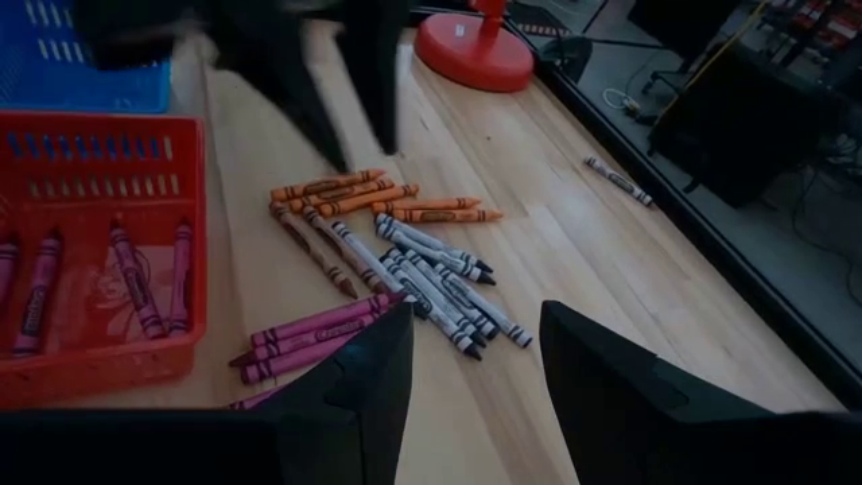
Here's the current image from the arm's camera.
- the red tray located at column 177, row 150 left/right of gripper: Left
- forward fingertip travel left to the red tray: 16.7 cm
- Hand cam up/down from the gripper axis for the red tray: Up
